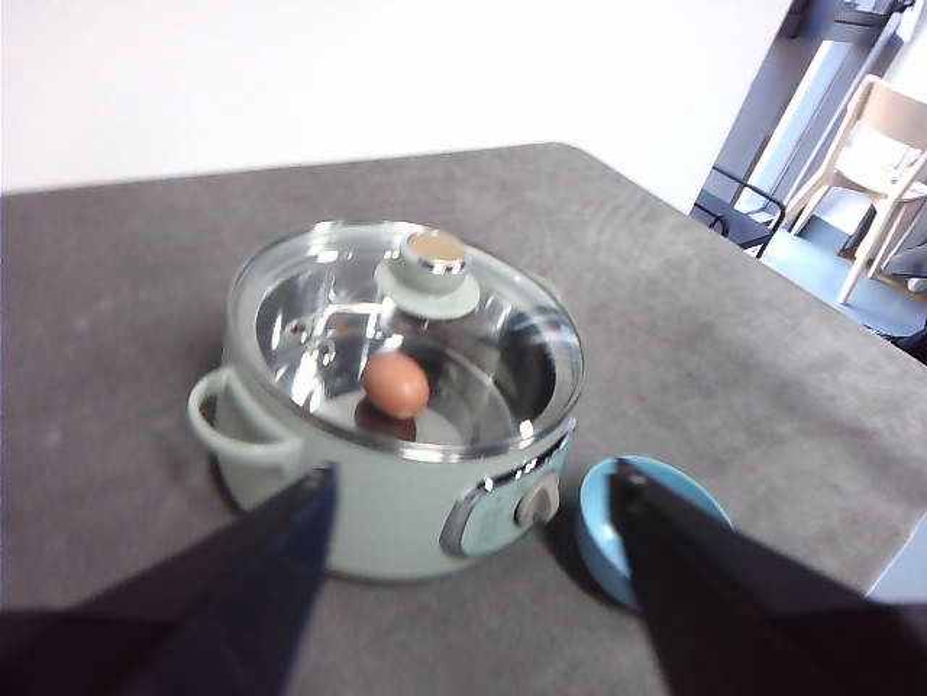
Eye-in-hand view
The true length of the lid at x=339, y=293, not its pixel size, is 0.235 m.
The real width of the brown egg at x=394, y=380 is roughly 0.047 m.
